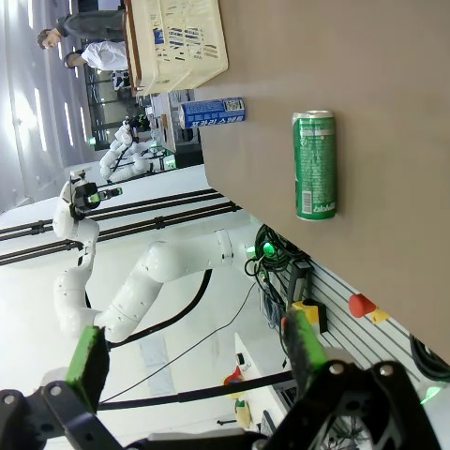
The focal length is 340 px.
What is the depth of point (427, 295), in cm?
27.9
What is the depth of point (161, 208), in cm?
171.8
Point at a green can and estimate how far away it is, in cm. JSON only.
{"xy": [314, 166], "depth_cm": 39.4}
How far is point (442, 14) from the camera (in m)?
0.181
